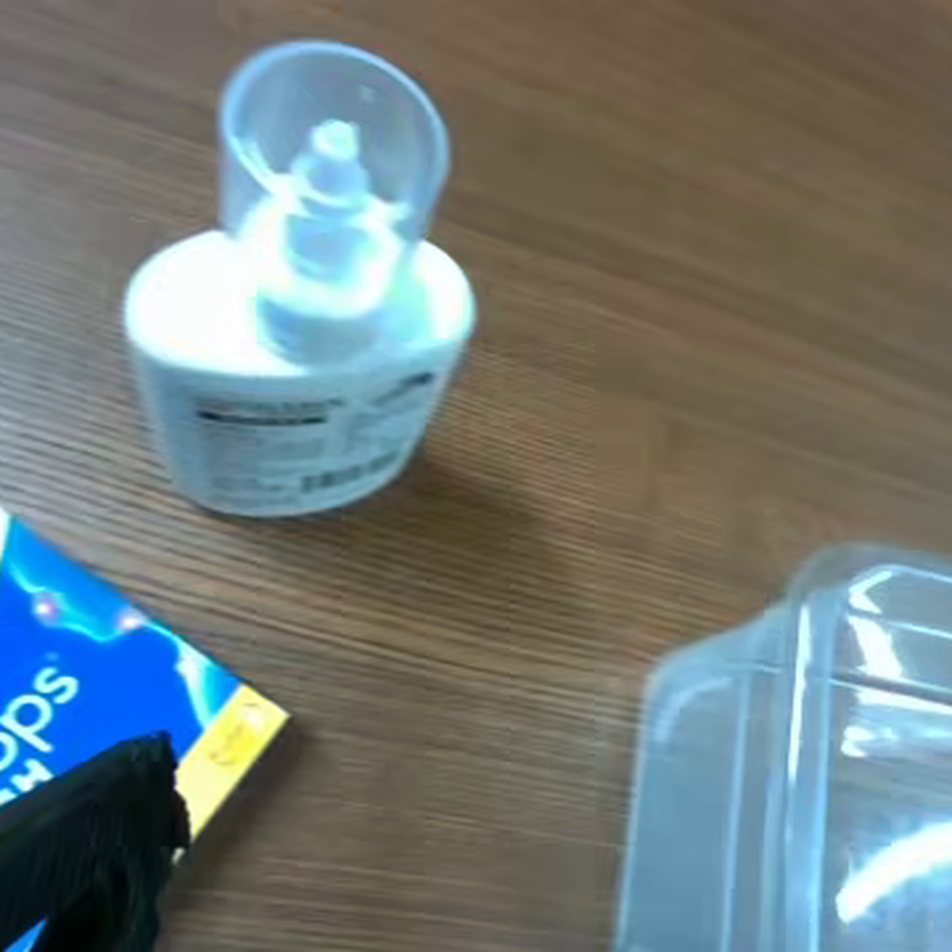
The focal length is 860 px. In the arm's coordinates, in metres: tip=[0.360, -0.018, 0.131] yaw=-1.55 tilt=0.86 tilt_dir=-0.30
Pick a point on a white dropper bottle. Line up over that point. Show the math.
White dropper bottle: pixel (297, 313)
Where the gripper would land: (401, 781)
Error right in the image ≈ -0.039 m
Error up in the image ≈ 0.070 m
Image right, in the arm's axes = (cos(yaw), sin(yaw)) = (cos(-1.55), sin(-1.55)) = (0.021, -1.000)
Image up, in the arm's axes = (-sin(yaw), cos(yaw)) = (1.000, 0.021)
Move = error right * image right + error up * image up = -0.039 * (0.021, -1.000) + 0.070 * (1.000, 0.021) = (0.069, 0.040) m
Target = tip + move = (0.360, -0.018) + (0.069, 0.040) = (0.429, 0.022) m
Distance to move = sqrt(0.069^2 + 0.040^2) = 0.080 m
Already lined up (within 0.02 m)? 0.080 >= 0.02, so no
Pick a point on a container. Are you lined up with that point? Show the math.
Container: pixel (786, 715)
Where the gripper would land: (401, 781)
Error right in the image ≈ 0.057 m
Error up in the image ≈ 0.013 m
Image right, in the arm's axes = (cos(yaw), sin(yaw)) = (cos(-1.55), sin(-1.55)) = (0.021, -1.000)
Image up, in the arm's axes = (-sin(yaw), cos(yaw)) = (1.000, 0.021)
Move = error right * image right + error up * image up = 0.057 * (0.021, -1.000) + 0.013 * (1.000, 0.021) = (0.014, -0.057) m
Target = tip + move = (0.360, -0.018) + (0.014, -0.057) = (0.374, -0.075) m
Distance to move = sqrt(0.014^2 + (-0.057)^2) = 0.059 m
Lined up (within 0.02 m)? 0.059 >= 0.02, so no
